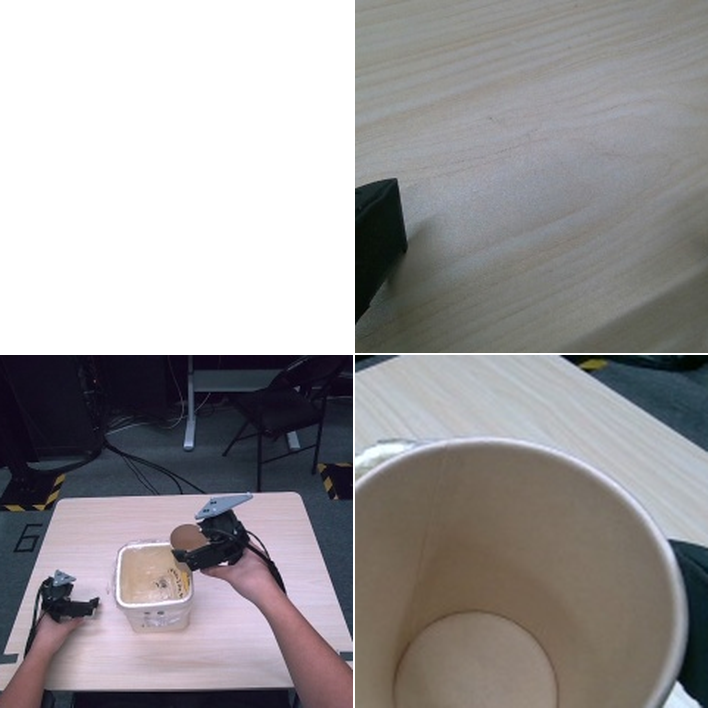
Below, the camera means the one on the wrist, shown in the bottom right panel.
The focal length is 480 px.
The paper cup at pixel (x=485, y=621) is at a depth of 162mm.
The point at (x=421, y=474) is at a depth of 95mm.
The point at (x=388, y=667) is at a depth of 140mm.
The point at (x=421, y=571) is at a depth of 129mm.
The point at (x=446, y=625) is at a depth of 160mm.
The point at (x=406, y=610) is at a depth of 138mm.
